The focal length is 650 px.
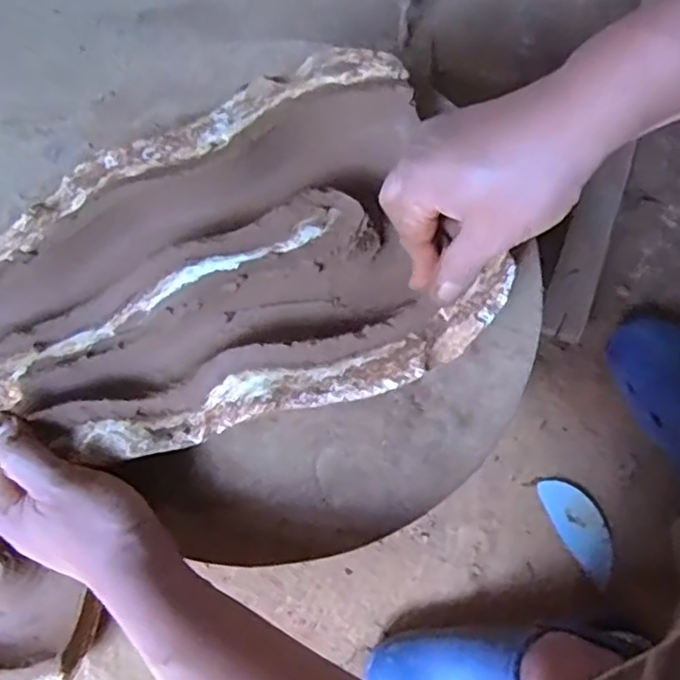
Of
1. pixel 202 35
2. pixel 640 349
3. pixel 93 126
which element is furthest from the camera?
pixel 202 35

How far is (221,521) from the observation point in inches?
16.89

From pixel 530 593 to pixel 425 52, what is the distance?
68.3 cm

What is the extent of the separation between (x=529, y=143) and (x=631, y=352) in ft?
1.478

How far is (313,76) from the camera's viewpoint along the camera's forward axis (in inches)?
17.61

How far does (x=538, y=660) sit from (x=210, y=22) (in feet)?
2.798

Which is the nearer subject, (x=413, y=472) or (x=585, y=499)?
(x=413, y=472)

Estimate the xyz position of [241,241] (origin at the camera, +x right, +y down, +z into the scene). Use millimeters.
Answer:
(-63, -63, 413)

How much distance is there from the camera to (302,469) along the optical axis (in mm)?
435

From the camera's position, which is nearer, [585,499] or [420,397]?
[420,397]

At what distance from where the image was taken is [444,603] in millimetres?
677

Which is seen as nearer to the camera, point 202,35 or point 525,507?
point 525,507

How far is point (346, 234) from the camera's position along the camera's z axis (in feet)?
1.369

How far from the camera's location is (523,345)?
1.517 ft

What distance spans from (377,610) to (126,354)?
1.368ft

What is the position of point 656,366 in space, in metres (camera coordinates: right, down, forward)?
(0.334, 0.028, 0.682)

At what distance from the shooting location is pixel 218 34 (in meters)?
0.881

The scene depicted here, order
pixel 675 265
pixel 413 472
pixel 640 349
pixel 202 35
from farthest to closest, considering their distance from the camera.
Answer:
pixel 202 35, pixel 675 265, pixel 640 349, pixel 413 472

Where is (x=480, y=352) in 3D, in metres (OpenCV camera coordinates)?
(0.099, 0.009, 0.457)

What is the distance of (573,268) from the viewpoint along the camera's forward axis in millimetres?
722

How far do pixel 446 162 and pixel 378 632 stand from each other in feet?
1.707

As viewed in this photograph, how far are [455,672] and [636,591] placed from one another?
8.34 inches

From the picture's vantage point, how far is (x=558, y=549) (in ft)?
2.251
